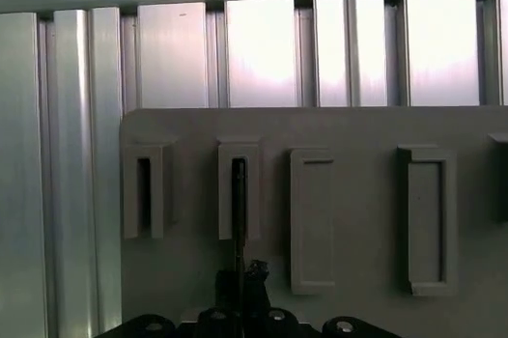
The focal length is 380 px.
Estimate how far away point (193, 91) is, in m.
0.173
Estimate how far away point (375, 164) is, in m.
0.162
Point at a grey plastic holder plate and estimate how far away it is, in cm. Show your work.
Location: (383, 211)
Edge pixels: (320, 108), (320, 325)
Span in the image = 325 − 108 = 217 px
Physical span ≈ 9.4 cm
Distance = focal length × physical span ÷ span in the image = 380 × 9.4 ÷ 217 = 16.5 cm
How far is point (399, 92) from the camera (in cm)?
17.0
